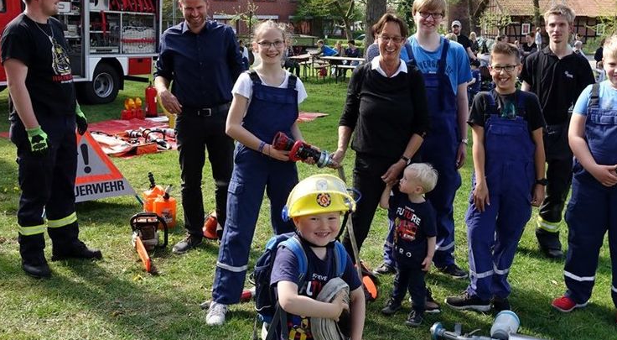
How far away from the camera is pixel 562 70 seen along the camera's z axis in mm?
5400

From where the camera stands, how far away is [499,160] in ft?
14.2

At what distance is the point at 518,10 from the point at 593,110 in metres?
57.4

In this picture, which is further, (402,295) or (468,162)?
(468,162)

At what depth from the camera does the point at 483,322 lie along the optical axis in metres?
4.34

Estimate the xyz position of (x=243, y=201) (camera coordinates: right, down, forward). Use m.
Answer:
(-0.40, 0.19, 4.21)

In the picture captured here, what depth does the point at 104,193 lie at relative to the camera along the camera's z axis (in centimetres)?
676

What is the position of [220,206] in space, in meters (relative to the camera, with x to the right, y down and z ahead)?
(-0.72, 0.30, 5.61)

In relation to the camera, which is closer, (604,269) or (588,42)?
(604,269)

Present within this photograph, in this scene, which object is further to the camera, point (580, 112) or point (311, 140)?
point (311, 140)

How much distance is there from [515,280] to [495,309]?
0.70 m

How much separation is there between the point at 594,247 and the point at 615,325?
506mm

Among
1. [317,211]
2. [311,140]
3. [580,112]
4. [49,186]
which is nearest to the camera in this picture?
[317,211]

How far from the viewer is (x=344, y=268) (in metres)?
2.83

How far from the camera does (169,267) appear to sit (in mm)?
5324

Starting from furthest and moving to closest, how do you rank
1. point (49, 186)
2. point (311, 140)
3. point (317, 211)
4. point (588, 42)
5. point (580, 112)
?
point (588, 42)
point (311, 140)
point (49, 186)
point (580, 112)
point (317, 211)

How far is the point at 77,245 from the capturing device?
5432 millimetres

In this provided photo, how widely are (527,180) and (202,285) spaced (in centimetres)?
240

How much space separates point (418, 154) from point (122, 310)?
2225 mm

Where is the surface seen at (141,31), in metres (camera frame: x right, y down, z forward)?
(-3.91, -3.24, 16.15)

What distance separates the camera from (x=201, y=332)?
418cm

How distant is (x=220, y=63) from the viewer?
208 inches

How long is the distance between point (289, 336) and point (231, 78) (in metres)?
3.07
